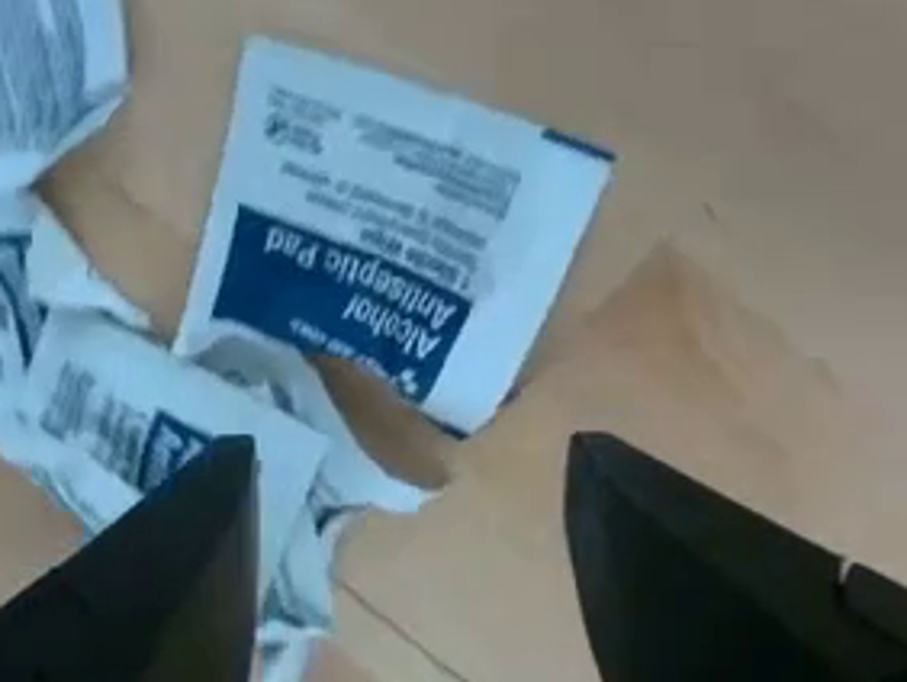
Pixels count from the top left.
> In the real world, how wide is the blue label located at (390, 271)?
Around 1.6 cm
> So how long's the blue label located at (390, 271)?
Around 3.4 cm
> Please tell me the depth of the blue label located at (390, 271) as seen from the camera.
Around 14.4 cm
